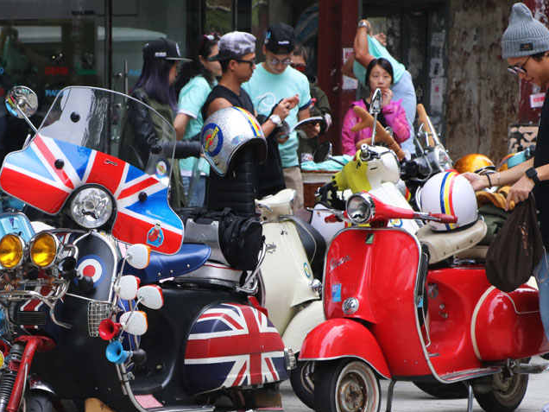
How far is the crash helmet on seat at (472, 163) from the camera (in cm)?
1494.5
